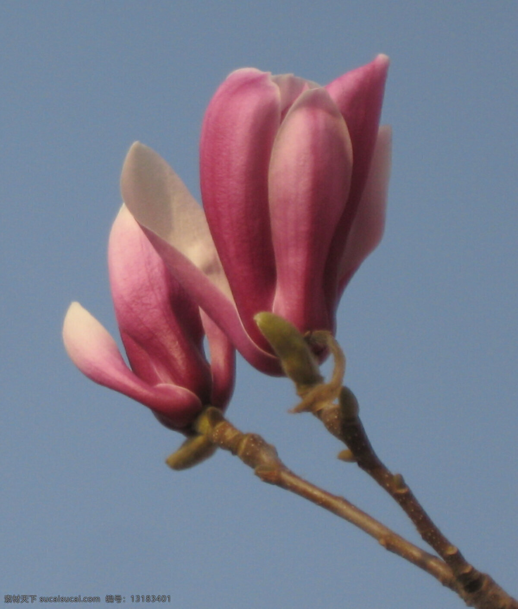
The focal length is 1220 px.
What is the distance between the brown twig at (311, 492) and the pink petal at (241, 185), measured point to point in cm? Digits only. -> 8.6
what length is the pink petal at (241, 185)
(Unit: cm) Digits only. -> 7.5
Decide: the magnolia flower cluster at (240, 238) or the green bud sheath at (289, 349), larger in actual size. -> magnolia flower cluster
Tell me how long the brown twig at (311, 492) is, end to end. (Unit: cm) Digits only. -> 8.4
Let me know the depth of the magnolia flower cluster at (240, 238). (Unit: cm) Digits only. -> 34.0
